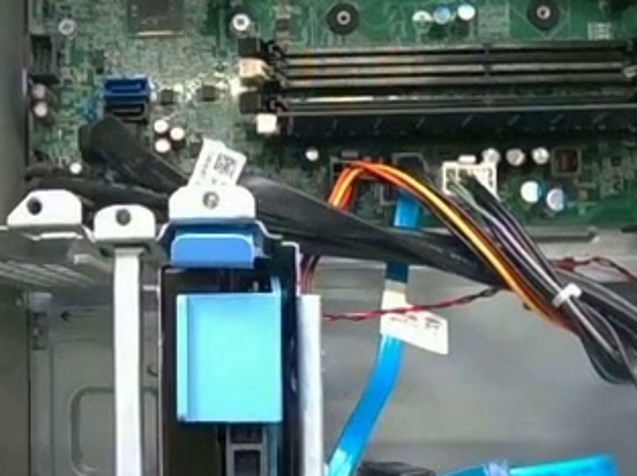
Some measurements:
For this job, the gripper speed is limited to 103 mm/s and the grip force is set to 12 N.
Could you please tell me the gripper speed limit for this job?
The gripper speed limit is 103 mm/s.
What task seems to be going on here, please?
Someone or something appears to be inspecting or servicing the inside of an open desktop computer.
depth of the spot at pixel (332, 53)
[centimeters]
31 cm or so.
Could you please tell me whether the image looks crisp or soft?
Somewhat soft and slightly blurry.
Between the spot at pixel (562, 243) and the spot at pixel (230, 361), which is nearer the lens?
The spot at pixel (230, 361) is in front.
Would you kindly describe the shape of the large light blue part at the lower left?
It is roughly rectangular with mostly straight edges.
